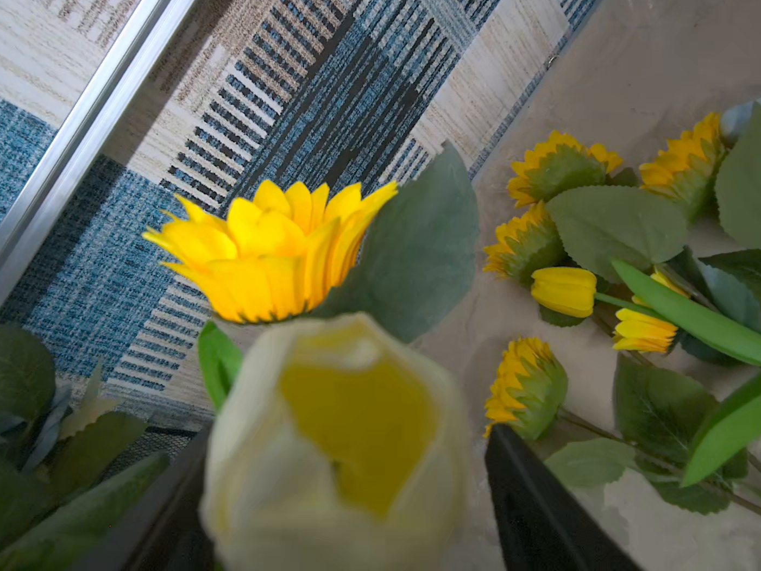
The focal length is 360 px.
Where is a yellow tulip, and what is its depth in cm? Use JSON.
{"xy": [564, 287], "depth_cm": 27.3}
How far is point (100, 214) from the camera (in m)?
0.345
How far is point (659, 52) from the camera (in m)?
0.385
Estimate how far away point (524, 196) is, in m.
0.366
